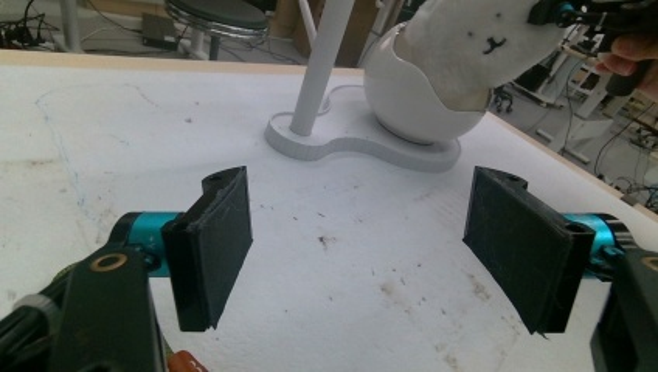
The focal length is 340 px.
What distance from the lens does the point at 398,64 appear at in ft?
1.016

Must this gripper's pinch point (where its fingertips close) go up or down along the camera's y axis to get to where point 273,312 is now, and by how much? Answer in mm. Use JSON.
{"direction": "down", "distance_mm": 58}

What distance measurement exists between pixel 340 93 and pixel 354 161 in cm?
13.2

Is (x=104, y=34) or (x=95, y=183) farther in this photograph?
(x=104, y=34)

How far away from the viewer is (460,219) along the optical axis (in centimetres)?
30.3

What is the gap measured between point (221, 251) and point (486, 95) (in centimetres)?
34.3

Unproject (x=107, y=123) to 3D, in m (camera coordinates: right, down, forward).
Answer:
(-0.163, -0.046, 0.247)

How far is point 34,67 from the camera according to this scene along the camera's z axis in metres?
0.272

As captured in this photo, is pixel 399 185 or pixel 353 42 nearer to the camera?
pixel 399 185

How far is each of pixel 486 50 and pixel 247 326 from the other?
299 mm

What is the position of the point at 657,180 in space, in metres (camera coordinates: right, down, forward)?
(2.546, -0.043, 2.600)

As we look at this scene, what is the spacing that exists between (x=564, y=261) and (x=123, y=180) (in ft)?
0.741

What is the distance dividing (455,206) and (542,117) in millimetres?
3910

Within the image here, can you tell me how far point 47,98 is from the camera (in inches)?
9.73

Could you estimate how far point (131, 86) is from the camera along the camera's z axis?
29.7 centimetres

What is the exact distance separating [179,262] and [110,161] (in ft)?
0.605

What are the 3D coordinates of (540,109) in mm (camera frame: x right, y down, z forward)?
(2366, -861, 3742)

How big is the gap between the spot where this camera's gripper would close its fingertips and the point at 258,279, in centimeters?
9.7

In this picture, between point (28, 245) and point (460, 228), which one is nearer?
point (28, 245)

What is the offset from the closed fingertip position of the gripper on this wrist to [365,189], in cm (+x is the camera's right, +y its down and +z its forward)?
(2.1, -0.4, 17.5)

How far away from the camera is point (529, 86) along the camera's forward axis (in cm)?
379.7

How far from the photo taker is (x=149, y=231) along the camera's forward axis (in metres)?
0.078

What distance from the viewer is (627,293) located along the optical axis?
0.199ft

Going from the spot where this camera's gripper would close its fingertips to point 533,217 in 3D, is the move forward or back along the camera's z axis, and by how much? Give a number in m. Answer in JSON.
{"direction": "back", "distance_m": 0.034}

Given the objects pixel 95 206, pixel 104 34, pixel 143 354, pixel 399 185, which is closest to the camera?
pixel 143 354

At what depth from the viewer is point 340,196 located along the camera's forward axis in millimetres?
270

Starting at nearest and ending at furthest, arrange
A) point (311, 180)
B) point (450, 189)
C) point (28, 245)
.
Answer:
1. point (28, 245)
2. point (311, 180)
3. point (450, 189)
